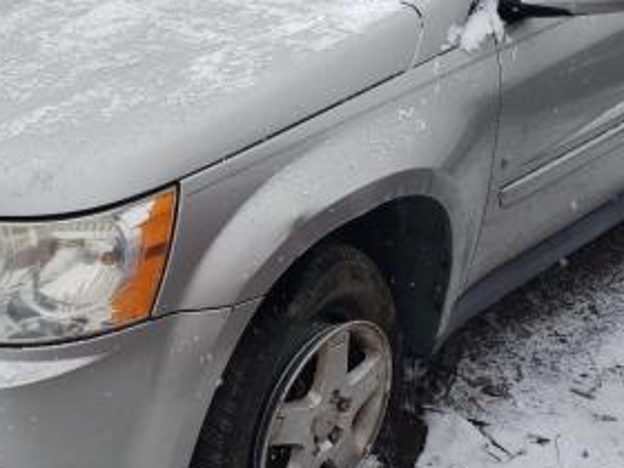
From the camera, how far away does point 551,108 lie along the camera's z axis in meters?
2.79

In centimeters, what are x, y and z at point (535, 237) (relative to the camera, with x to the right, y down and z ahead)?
(61, 1, 305)

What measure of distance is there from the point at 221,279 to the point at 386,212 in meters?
0.62

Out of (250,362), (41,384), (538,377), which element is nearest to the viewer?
(41,384)

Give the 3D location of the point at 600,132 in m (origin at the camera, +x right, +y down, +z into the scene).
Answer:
(0.80, -0.28, 3.11)

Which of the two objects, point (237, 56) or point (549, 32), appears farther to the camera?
point (549, 32)

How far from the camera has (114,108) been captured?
193 cm

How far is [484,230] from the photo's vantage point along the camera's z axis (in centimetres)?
272

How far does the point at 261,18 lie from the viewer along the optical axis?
2290 millimetres

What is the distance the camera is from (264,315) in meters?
2.14

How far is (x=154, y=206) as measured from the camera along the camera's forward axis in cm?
182

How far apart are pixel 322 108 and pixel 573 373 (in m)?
1.61

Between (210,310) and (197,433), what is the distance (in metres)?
0.26

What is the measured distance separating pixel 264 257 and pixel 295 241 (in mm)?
89

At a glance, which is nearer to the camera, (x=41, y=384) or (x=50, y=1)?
(x=41, y=384)

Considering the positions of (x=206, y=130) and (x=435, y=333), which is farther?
(x=435, y=333)

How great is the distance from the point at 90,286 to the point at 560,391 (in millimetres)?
1851

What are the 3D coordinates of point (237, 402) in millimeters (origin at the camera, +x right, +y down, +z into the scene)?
(-144, 320, 2106)

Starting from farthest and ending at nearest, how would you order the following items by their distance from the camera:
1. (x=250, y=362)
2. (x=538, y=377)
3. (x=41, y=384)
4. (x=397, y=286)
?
(x=538, y=377), (x=397, y=286), (x=250, y=362), (x=41, y=384)

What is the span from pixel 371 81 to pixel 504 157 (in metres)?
0.57

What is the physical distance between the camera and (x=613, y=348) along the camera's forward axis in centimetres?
355

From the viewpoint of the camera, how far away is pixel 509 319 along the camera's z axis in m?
3.64

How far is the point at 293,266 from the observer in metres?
2.19
